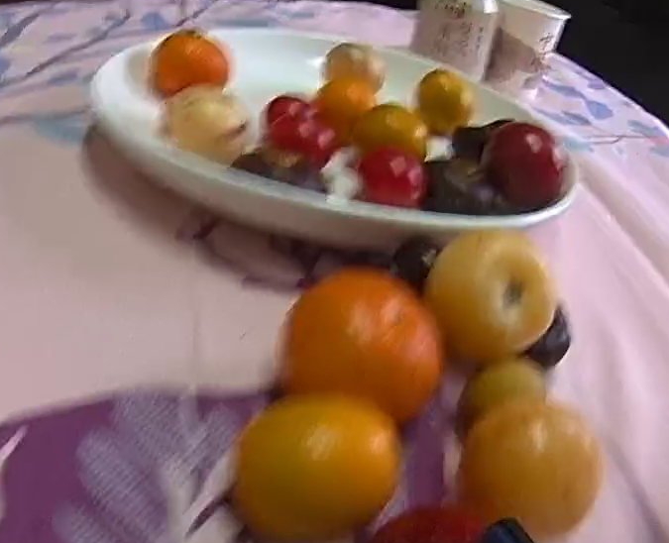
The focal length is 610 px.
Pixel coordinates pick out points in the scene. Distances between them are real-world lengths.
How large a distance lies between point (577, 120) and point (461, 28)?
0.414 ft

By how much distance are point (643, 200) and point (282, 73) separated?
10.08 inches

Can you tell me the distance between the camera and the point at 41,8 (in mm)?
490

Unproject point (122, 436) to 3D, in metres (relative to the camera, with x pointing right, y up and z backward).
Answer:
(-0.060, -0.047, -0.162)

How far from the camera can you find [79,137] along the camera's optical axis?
29.8cm

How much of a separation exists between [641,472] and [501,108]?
25.4 centimetres

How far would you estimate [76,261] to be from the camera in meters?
0.218

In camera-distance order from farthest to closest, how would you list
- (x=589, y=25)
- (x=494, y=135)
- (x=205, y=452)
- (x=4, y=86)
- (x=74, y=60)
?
(x=589, y=25)
(x=74, y=60)
(x=4, y=86)
(x=494, y=135)
(x=205, y=452)

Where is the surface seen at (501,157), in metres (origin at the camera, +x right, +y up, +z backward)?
(0.079, 0.055, -0.278)

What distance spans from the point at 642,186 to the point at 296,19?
1.137ft

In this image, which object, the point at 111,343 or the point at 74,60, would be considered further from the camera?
the point at 74,60

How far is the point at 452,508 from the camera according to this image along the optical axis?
0.435ft

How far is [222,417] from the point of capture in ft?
0.577

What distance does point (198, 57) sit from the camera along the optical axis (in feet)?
1.061

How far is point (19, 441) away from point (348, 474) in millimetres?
94

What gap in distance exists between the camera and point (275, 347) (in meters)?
0.204

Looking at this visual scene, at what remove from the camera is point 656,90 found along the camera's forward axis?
1.400 metres

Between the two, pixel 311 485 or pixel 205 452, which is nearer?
pixel 311 485

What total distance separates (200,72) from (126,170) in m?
0.084

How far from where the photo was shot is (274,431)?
0.141 metres

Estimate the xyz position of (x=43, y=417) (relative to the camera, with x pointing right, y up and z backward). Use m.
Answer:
(-0.085, -0.042, -0.160)

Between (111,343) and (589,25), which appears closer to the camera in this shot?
(111,343)

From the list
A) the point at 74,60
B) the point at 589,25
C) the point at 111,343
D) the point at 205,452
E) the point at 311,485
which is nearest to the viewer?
the point at 311,485
